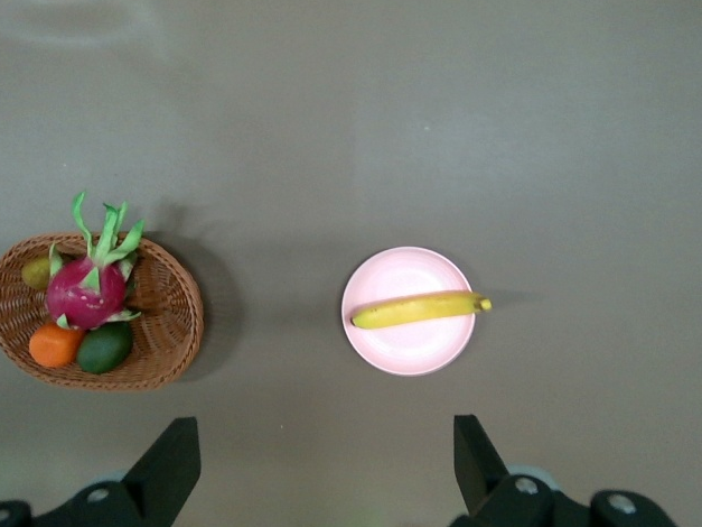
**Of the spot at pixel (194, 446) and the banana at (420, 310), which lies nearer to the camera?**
The spot at pixel (194, 446)

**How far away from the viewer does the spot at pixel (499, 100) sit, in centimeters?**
60.5 cm

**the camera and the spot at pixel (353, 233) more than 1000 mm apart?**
No

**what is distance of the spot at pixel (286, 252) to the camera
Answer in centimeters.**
67.0 cm

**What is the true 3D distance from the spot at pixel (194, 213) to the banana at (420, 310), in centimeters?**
37.6 cm

